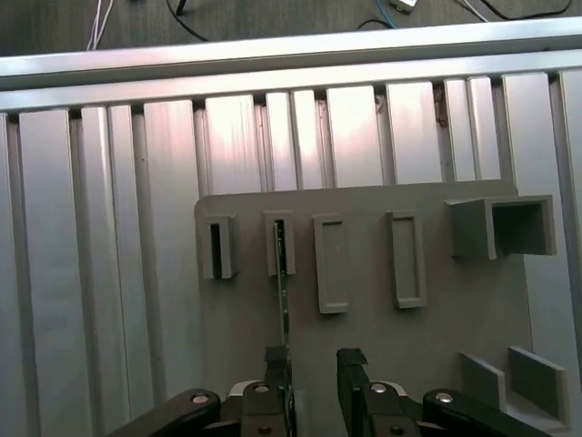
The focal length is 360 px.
what depth is the spot at pixel (272, 222) at
(A) 56.4 centimetres (B) 40.1 centimetres (C) 20.3 centimetres (D) 28.6 centimetres
(C)
Less than 12 centimetres from the camera: is that where the spot at pixel (390, 289) is?
(A) No (B) Yes
(A)
Looking at this photo, what's the depth of the spot at pixel (207, 360)?
(A) 22.1 centimetres (B) 45.2 centimetres
(A)
Tell me the distance from the camera to the spot at pixel (403, 267).
(A) 47.6 centimetres (B) 32.1 centimetres (C) 70.4 centimetres (D) 21.7 centimetres
(D)
Can you estimate how far the spot at pixel (272, 222) is from the spot at pixel (390, 289)?
(A) 4.1 centimetres (B) 2.0 centimetres (C) 8.6 centimetres (D) 0.9 centimetres
(C)
I need to know: is the spot at pixel (450, 297) over 14 centimetres from the camera?
(A) No (B) Yes
(B)
What's the range from the camera to the spot at pixel (532, 395)?
(A) 20.7 centimetres (B) 91.0 centimetres (C) 43.4 centimetres
(A)
